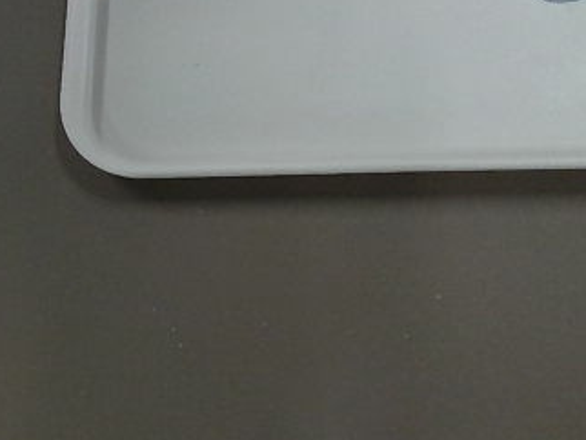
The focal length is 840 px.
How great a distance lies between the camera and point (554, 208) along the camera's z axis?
1.075 feet

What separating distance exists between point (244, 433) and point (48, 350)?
0.273ft

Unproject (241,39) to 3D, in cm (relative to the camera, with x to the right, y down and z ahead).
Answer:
(-2.2, -7.6, 34.9)

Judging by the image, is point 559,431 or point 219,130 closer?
point 559,431

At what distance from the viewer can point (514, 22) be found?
0.343 meters

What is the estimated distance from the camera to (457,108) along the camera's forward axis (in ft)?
1.105

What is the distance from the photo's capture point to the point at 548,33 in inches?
13.42

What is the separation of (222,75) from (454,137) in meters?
0.095

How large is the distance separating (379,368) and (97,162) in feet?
0.442

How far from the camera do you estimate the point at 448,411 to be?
314mm

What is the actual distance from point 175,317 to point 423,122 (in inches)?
4.84

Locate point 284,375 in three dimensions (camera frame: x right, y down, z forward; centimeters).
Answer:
(-0.3, 5.8, 32.0)

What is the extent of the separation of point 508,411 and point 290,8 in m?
0.177

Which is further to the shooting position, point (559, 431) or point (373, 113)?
point (373, 113)

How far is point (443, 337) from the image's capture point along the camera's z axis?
320 millimetres

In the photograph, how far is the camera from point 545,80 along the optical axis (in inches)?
13.27

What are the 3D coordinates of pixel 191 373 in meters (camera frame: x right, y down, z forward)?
(-0.038, 0.058, 0.322)

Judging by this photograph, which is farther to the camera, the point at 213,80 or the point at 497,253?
the point at 213,80

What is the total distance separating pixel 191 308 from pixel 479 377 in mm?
108

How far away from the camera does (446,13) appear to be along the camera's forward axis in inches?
13.61

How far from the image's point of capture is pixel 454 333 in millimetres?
320
